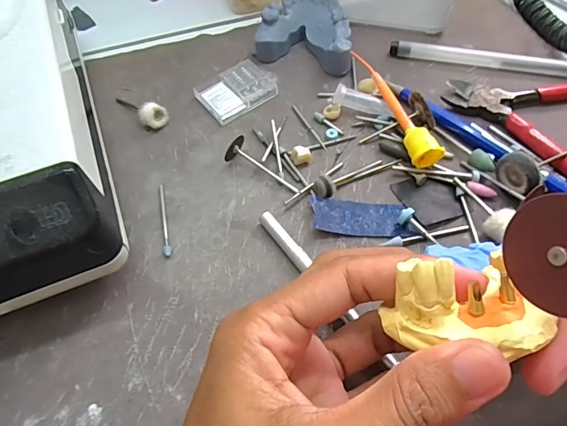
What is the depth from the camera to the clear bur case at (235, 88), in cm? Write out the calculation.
Edge pixels: (206, 110), (270, 73)
True size parallel to the image plane ≈ 4.8 cm
Size in the image = √((270 − 206)² + (110 − 73)²) = 74 px
Focal length ≈ 430 px
Depth = focal length × true size ÷ size in the image = 430 × 4.8 ÷ 74 = 27.9 cm
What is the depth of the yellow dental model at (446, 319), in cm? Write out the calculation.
Edge pixels: (378, 309), (558, 330)
True size parallel to the image plane ≈ 5.4 cm
Size in the image = √((558 − 378)² + (330 − 309)²) = 181 px
Depth = focal length × true size ÷ size in the image = 430 × 5.4 ÷ 181 = 12.8 cm
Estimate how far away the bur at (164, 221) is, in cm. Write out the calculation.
Edge pixels: (162, 184), (167, 258)
True size parallel to the image plane ≈ 4.0 cm
Size in the image = √((167 − 162)² + (258 − 184)²) = 74 px
Depth = focal length × true size ÷ size in the image = 430 × 4.0 ÷ 74 = 23.2 cm
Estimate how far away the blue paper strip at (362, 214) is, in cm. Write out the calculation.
Edge pixels: (312, 221), (415, 230)
True size parallel to the image plane ≈ 5.5 cm
Size in the image = √((415 − 312)² + (230 − 221)²) = 103 px
Depth = focal length × true size ÷ size in the image = 430 × 5.5 ÷ 103 = 23.0 cm
